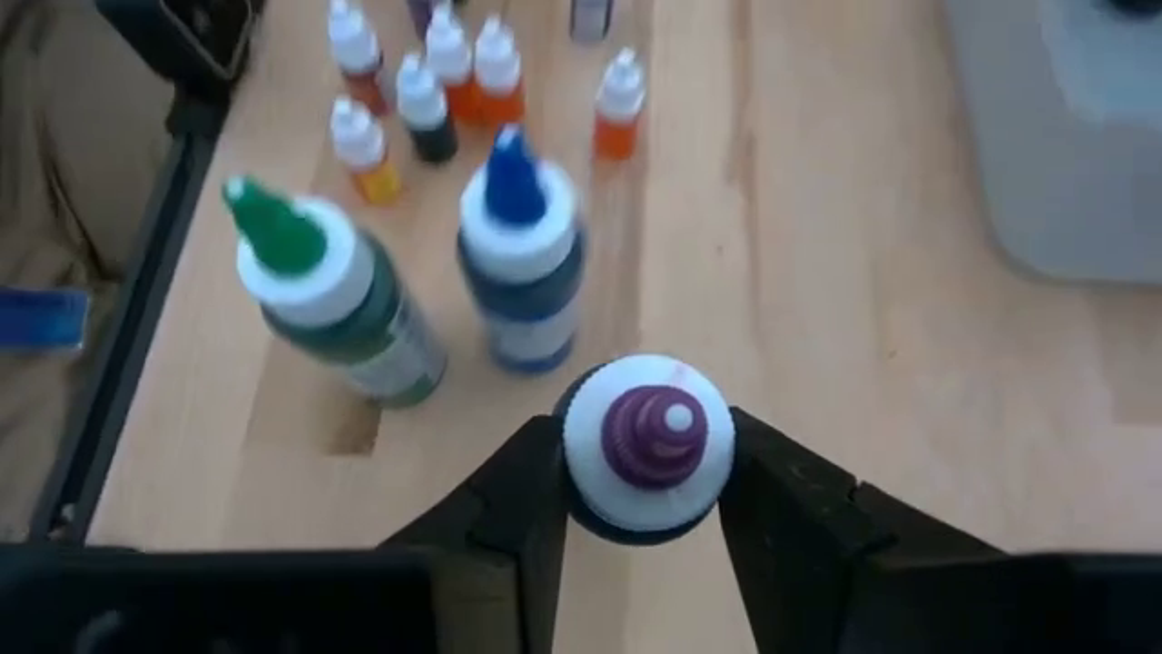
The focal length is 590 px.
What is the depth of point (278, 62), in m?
0.27
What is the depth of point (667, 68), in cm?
27.3
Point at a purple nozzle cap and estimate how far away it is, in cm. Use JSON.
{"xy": [656, 427], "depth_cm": 8.0}
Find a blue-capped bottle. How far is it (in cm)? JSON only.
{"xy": [521, 235], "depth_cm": 13.7}
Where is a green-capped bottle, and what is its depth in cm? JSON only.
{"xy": [316, 271], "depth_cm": 13.0}
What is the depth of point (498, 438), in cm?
21.5
